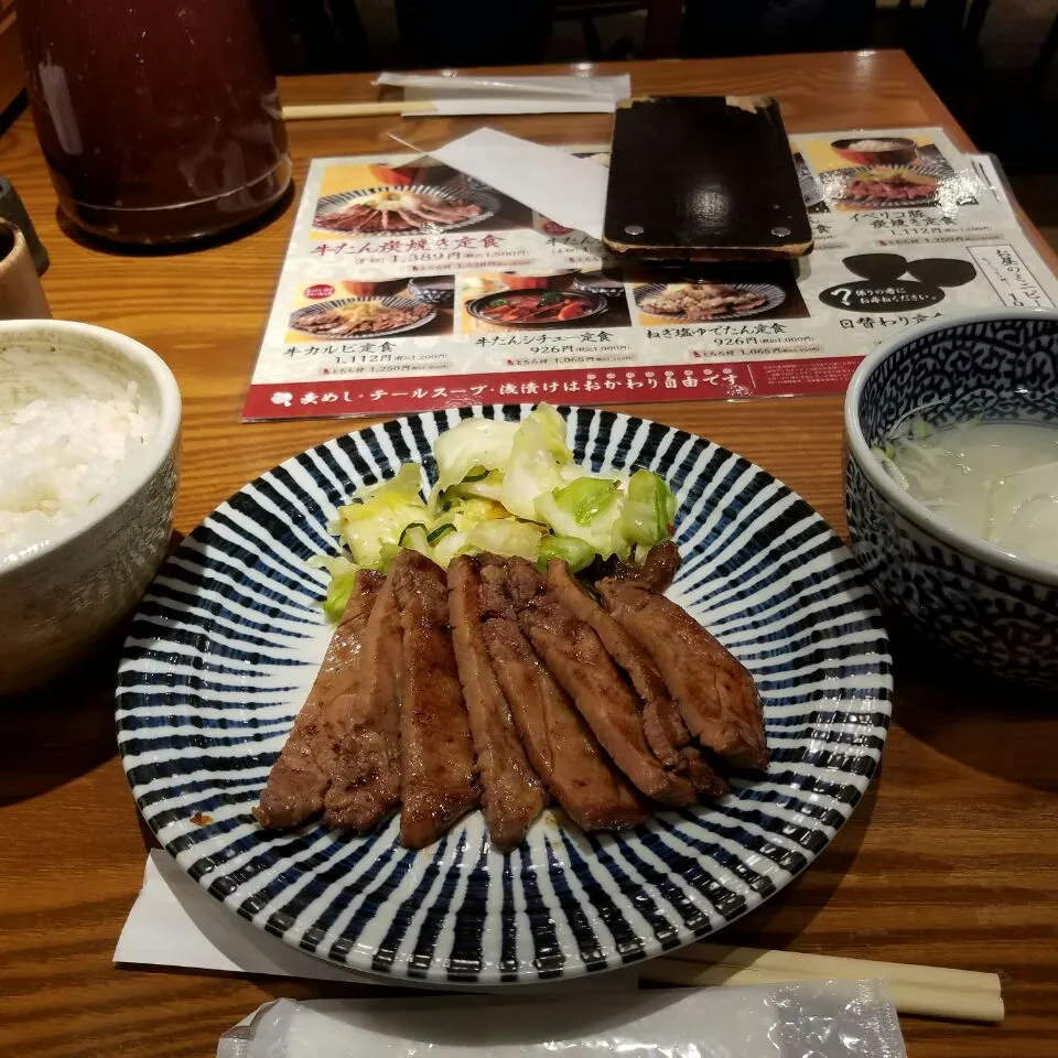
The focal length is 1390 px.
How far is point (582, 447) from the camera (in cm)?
51.3
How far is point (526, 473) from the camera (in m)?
0.486
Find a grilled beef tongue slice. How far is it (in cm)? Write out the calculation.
Pixel: (430, 709)
Edge pixels: (417, 552), (439, 837)
Apparent span = √((439 - 417)² + (837 - 552)²) = 286 px
Real span ≈ 8.3 cm
Depth = focal length · real span / apparent span = 1390 · 8.3 / 286 = 40.3 cm
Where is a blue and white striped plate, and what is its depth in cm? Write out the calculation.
Pixel: (563, 875)
Edge pixels: (122, 743), (888, 710)
Apparent span = √((888 - 122)² + (743 - 710)²) = 767 px
Real span ≈ 22.1 cm
Depth = focal length · real span / apparent span = 1390 · 22.1 / 767 = 40.1 cm
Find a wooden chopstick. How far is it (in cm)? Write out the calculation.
Pixel: (808, 967)
Edge pixels: (646, 963), (1000, 996)
Apparent span = √((1000 - 646)² + (996 - 963)²) = 356 px
Real span ≈ 9.4 cm
Depth = focal length · real span / apparent span = 1390 · 9.4 / 356 = 36.7 cm
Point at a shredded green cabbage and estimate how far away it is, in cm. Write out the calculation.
Pixel: (499, 506)
Edge pixels: (334, 522), (668, 486)
Apparent span = √((668 - 334)² + (522 - 486)²) = 336 px
Real span ≈ 11.7 cm
Depth = focal length · real span / apparent span = 1390 · 11.7 / 336 = 48.4 cm
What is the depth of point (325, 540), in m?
0.486
